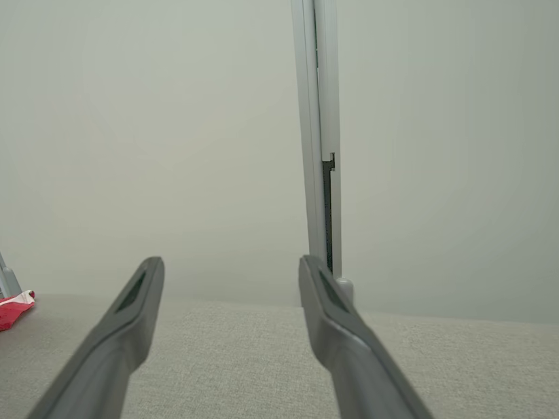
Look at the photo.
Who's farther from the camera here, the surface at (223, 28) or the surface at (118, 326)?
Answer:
The surface at (223, 28) is further away.
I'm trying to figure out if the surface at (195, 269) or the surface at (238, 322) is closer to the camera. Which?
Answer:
The surface at (238, 322) sits closer.
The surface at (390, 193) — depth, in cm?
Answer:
63.4 cm, roughly.
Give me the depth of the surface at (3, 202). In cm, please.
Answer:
The surface at (3, 202) sits about 83.7 cm away.
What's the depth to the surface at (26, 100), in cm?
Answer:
Close to 72.8 cm.
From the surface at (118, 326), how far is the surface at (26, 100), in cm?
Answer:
I get 91.4 cm.
